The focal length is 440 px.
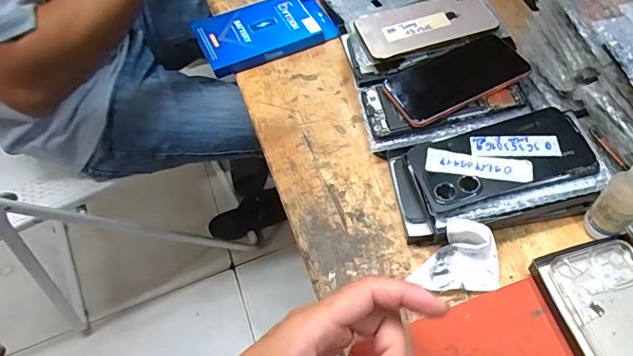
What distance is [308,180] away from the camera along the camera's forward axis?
45.3cm

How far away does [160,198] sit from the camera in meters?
1.245

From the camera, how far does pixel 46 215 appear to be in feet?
2.574

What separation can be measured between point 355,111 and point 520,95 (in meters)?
0.178

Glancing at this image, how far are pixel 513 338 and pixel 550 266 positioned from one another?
7.3 centimetres

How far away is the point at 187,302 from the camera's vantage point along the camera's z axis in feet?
3.749

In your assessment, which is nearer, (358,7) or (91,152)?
(358,7)

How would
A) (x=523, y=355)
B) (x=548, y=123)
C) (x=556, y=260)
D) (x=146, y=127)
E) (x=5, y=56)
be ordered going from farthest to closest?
(x=146, y=127)
(x=5, y=56)
(x=548, y=123)
(x=556, y=260)
(x=523, y=355)

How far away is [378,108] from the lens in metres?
0.466

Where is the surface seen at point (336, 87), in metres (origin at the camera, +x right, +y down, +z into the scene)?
(0.027, -0.105, 0.522)

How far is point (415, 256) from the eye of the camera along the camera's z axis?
15.34 inches

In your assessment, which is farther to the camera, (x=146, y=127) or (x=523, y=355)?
(x=146, y=127)

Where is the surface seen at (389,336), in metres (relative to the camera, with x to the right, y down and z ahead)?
(0.044, 0.095, 0.257)

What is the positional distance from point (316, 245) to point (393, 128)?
0.140m

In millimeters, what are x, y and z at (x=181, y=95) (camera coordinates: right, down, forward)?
(-213, -133, 771)

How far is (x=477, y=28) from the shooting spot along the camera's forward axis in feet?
1.581

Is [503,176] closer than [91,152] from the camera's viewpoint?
Yes

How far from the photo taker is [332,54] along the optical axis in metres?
0.560

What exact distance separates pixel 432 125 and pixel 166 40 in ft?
2.123

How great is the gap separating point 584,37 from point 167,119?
60.5cm

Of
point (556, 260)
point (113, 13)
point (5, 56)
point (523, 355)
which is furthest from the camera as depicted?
point (113, 13)

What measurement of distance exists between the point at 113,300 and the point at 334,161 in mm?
898

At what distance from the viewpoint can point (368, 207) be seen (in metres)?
0.425
